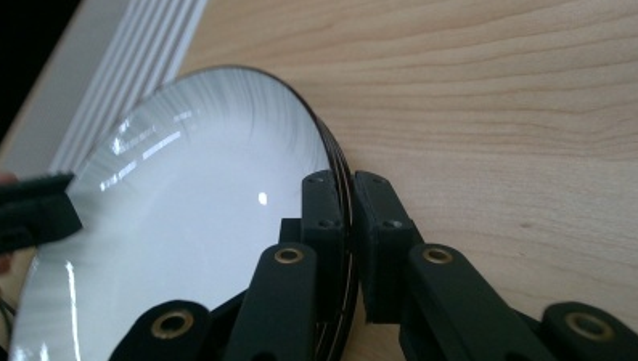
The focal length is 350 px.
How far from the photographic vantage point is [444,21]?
172mm

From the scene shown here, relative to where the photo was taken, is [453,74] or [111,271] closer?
[453,74]

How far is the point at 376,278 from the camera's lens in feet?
0.251

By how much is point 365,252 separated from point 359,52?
142mm

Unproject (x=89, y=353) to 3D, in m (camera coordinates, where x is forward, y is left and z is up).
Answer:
(0.177, 0.118, -0.089)

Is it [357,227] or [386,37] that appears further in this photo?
[386,37]

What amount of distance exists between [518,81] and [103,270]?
22.7 cm

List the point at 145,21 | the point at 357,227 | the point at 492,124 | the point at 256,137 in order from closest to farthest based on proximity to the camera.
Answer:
1. the point at 357,227
2. the point at 492,124
3. the point at 256,137
4. the point at 145,21

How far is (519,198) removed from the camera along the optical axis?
12.7 centimetres

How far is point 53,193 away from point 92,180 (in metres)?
0.023

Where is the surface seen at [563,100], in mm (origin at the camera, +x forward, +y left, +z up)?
(132, -92, 30)

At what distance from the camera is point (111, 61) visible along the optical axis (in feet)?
1.194

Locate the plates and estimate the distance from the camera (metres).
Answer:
(198, 204), 0.188 metres

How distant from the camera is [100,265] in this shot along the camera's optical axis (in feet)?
0.632

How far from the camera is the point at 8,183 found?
193 mm

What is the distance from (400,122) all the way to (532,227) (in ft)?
0.230

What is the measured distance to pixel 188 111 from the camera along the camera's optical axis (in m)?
0.191

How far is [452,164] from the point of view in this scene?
0.144m
